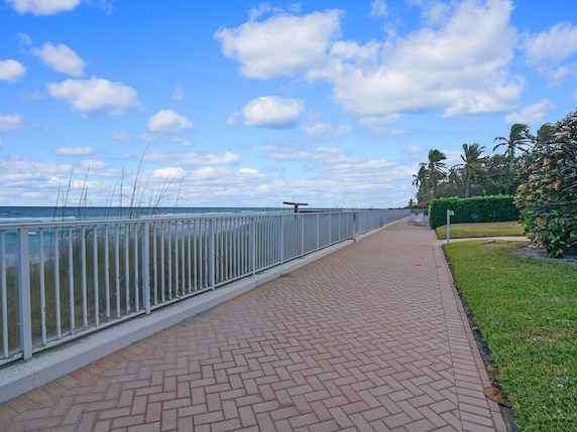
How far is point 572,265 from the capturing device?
23.8ft

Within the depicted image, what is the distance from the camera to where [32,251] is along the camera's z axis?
3086mm

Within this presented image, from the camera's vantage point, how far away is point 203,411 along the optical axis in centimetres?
258

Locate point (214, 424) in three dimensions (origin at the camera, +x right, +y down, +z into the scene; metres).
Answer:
(-0.51, 1.42, 2.44)

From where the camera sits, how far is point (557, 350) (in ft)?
11.7

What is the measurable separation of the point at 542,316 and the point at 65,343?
538cm

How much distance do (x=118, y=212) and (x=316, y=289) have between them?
360 cm

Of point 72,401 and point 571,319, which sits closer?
point 72,401

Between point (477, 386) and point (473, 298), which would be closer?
point (477, 386)

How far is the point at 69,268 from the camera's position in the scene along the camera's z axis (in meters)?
3.31

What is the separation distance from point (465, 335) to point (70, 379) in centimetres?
412

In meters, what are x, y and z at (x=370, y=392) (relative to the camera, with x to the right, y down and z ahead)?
(0.66, 1.42, 2.90)

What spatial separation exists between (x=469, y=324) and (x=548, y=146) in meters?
5.69

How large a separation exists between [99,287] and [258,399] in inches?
82.7

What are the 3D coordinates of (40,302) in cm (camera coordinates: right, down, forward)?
(-218, 76, 311)

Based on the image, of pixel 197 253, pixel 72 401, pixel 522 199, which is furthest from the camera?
pixel 522 199

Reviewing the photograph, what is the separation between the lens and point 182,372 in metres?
3.14

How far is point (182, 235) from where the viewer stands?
480 centimetres

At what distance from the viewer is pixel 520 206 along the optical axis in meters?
8.90

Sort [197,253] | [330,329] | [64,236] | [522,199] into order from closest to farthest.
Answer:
1. [64,236]
2. [330,329]
3. [197,253]
4. [522,199]

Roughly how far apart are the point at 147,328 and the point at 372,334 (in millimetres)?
2535

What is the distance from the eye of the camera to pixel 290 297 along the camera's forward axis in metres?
5.74

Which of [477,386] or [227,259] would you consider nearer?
[477,386]
